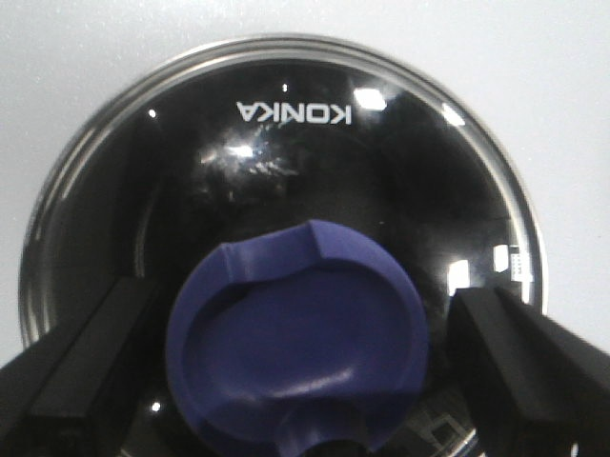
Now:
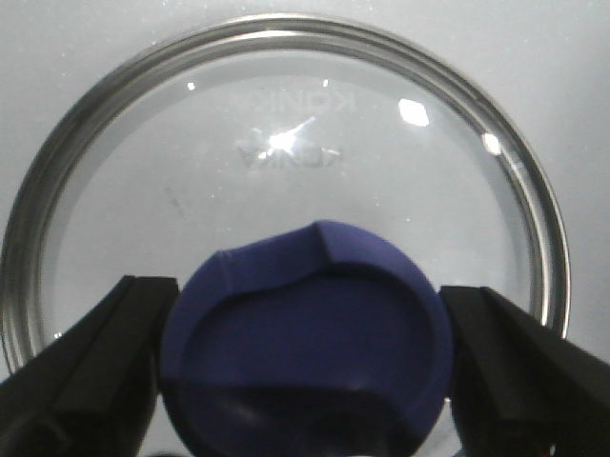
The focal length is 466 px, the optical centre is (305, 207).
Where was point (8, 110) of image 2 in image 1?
out of view
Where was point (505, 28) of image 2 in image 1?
out of view
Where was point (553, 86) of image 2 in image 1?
[17, 145]
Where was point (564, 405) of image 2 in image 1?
on the gripper
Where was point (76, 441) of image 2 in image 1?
on the gripper
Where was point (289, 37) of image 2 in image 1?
out of view
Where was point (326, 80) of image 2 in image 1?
out of view
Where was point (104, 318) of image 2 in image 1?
on the gripper
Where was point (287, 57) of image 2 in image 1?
out of view
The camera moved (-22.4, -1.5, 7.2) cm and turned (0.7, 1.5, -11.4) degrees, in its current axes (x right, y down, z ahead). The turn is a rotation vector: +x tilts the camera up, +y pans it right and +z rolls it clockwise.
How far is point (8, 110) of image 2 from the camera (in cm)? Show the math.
Same point in image 1: out of view, so can't triangulate
Estimated depth ≈ 14.8 cm
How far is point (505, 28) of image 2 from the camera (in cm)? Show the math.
Same point in image 1: out of view, so can't triangulate
Estimated depth ≈ 15.7 cm
